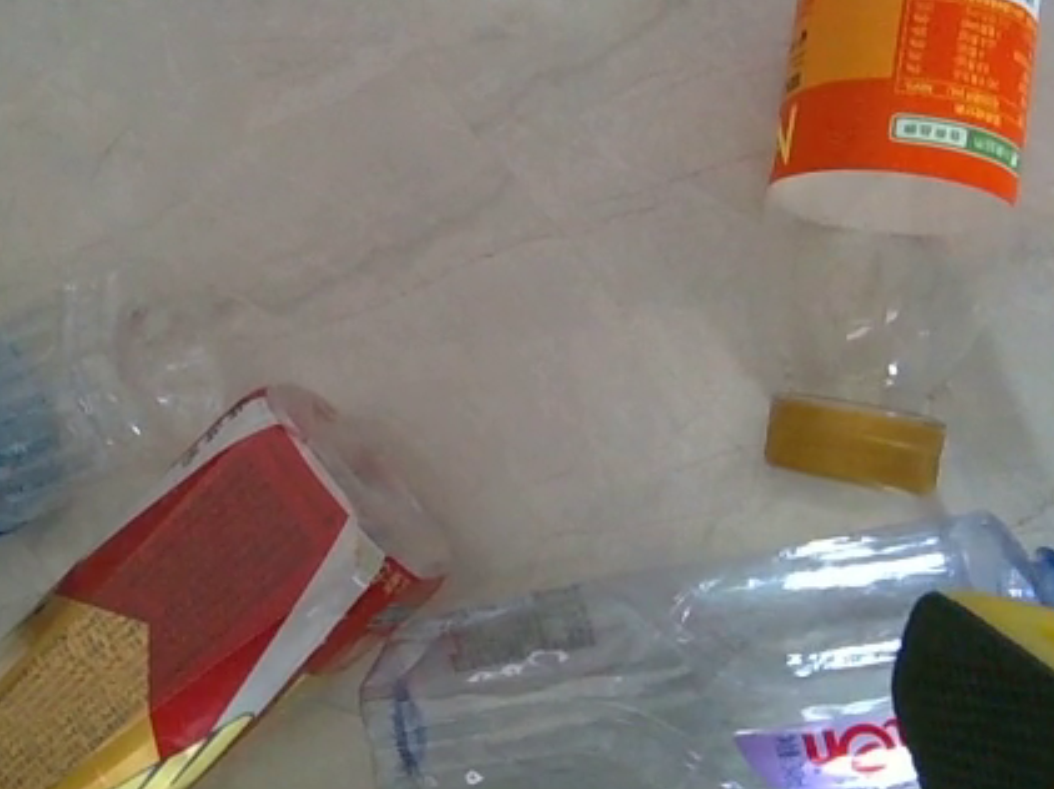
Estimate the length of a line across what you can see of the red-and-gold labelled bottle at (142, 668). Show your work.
Actual span ≈ 6.0 cm
Edge pixels: (65, 580), (220, 757)
Span in the image = √((220 - 65)² + (757 - 580)²) = 235 px
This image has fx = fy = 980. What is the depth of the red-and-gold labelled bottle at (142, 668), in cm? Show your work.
Distance from the camera = focal length · actual span / span in the image = 980 · 6.0 / 235 = 25.0 cm
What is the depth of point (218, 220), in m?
0.342
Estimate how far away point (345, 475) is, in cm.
24.7
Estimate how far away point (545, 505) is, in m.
0.286
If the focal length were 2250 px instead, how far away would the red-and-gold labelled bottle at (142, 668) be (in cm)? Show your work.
Distance from the camera = focal length · actual span / span in the image = 2250 · 6.0 / 235 = 57.4 cm
